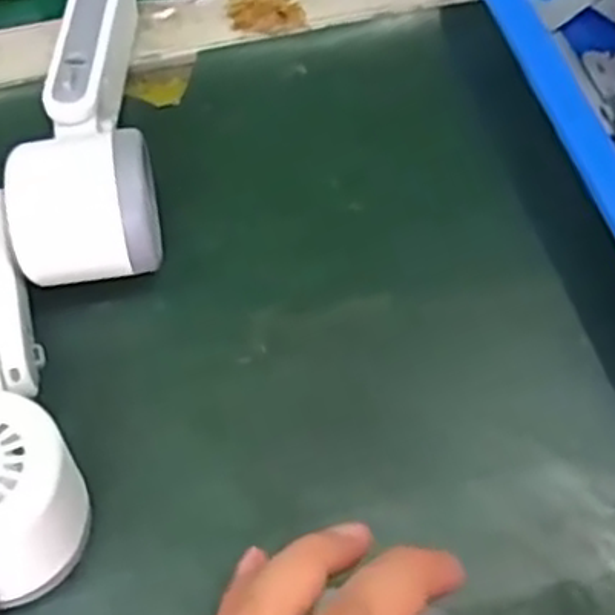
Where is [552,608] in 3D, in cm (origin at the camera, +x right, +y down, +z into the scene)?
(8.2, 10.1, 33.0)

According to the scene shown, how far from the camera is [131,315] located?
372 millimetres

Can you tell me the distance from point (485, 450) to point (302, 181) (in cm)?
14.0

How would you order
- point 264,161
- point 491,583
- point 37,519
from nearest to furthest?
point 37,519 → point 491,583 → point 264,161

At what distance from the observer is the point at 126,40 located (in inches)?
16.98

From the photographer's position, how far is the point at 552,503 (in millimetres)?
352

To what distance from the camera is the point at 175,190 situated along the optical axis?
40.8cm

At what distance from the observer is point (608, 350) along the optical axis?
14.85 inches

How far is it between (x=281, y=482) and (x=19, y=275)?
0.421 ft

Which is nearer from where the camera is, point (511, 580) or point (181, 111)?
point (511, 580)

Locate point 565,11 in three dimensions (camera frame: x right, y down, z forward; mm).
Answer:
(123, -142, 448)

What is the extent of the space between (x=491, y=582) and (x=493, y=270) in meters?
0.126

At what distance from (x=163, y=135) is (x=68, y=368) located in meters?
0.126

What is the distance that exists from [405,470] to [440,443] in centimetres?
1.7

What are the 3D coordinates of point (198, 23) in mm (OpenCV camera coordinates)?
(-54, -142, 456)

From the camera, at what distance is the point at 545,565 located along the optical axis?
33.9 cm

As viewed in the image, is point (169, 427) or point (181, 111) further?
point (181, 111)

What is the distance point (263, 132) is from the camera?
427mm

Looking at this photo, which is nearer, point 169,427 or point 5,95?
point 169,427

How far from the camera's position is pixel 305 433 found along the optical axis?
0.360 metres

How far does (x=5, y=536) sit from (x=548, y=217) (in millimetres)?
251

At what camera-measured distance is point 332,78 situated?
0.444 metres

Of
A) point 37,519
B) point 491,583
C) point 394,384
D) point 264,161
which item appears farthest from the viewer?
point 264,161
